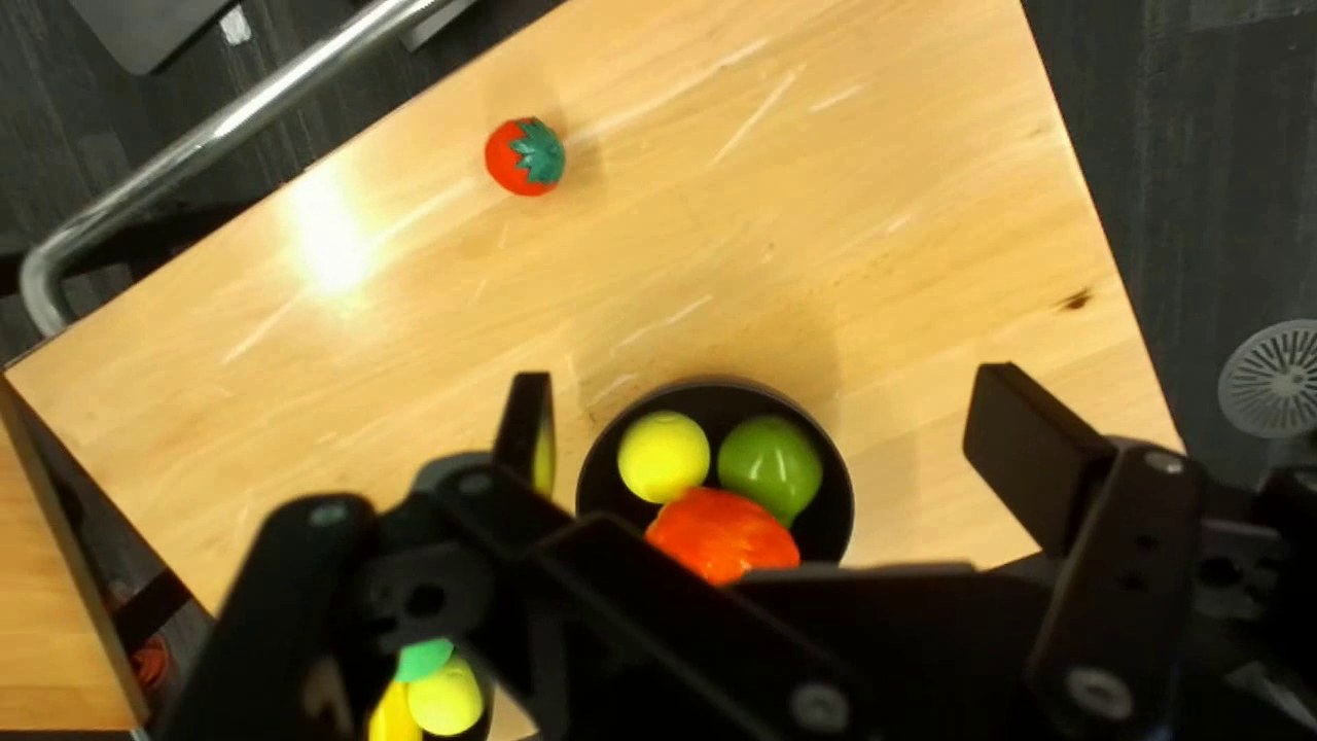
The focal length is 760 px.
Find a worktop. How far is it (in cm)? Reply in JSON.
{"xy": [875, 237], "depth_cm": 45.5}
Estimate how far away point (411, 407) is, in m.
0.53
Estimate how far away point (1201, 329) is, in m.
1.31
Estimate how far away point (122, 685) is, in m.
0.86
